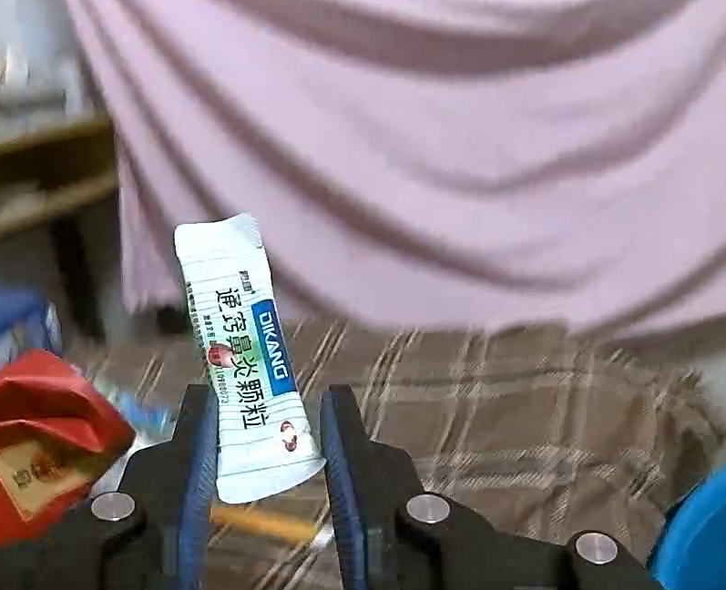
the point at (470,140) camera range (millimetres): 880
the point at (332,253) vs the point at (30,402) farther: point at (332,253)
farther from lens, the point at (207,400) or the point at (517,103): point at (517,103)
